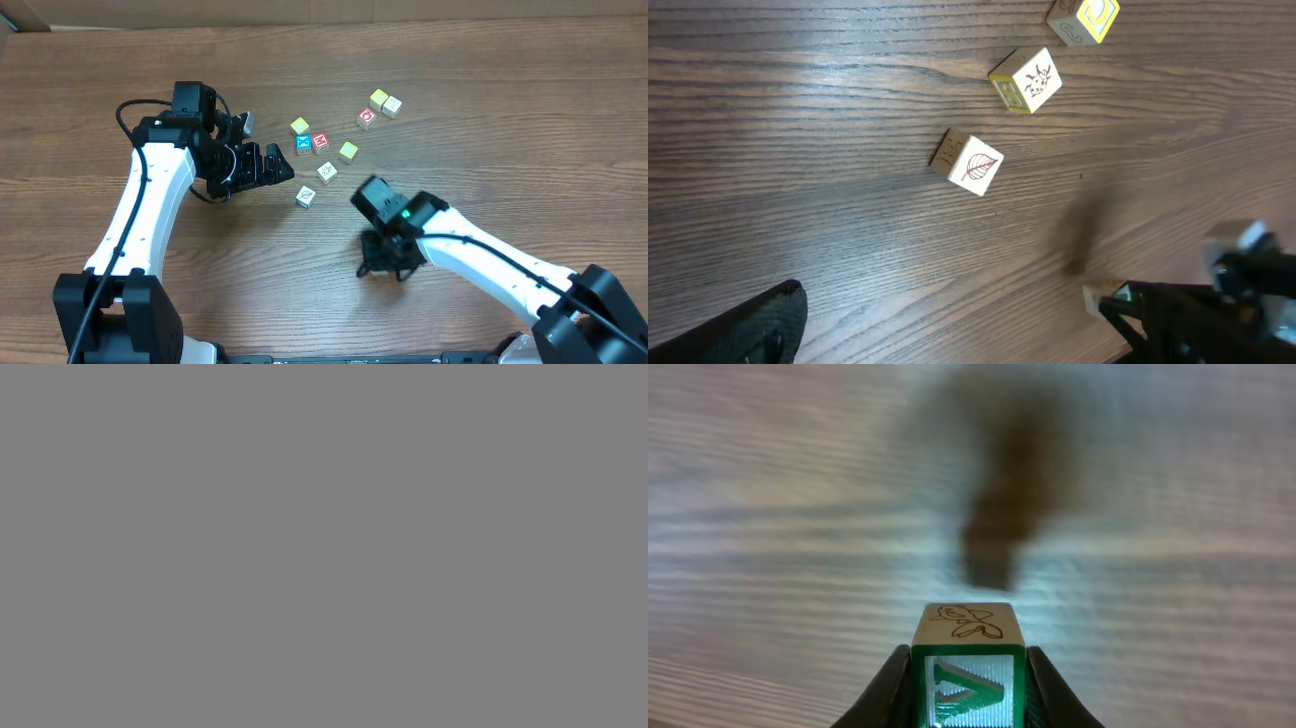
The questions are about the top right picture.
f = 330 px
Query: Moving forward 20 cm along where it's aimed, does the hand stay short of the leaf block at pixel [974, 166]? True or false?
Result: false
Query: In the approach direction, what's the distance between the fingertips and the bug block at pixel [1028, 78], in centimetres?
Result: about 14.1 cm
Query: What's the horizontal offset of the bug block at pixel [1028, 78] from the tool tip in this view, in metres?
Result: right: 0.034 m
